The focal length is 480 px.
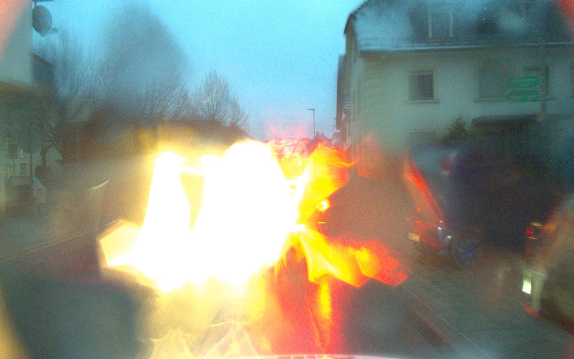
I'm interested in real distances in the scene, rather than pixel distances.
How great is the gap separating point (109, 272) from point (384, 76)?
16.5 meters

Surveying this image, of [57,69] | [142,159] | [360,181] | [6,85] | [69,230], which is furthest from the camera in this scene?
[142,159]

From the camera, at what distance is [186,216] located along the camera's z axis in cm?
1699

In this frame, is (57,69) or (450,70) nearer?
(57,69)

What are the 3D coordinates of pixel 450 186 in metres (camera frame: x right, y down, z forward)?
(2.51, 0.15, 7.65)

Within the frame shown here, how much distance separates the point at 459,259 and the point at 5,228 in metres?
12.0

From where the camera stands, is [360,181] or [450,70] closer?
[450,70]

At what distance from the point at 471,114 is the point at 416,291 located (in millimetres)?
16733

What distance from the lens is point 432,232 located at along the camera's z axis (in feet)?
25.2

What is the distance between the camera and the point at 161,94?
32.9 metres

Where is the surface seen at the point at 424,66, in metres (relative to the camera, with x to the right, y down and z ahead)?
(5.90, -4.66, 21.53)

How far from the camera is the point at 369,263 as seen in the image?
8377mm

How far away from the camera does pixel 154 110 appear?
37.4 meters

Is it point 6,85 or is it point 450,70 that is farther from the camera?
point 450,70

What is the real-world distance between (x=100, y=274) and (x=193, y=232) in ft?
30.8

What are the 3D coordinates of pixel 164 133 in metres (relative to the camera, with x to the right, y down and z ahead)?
(-8.95, -2.90, 34.00)

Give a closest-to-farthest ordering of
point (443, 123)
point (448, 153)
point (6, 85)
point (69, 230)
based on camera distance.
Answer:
point (6, 85) → point (69, 230) → point (448, 153) → point (443, 123)

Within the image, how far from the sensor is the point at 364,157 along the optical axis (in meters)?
23.2

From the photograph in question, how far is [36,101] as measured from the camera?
1494 centimetres

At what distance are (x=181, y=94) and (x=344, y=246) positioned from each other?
83.6ft

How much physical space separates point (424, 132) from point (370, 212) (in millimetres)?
6060

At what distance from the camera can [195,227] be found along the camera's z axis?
17.0 meters

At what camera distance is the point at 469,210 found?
754 cm
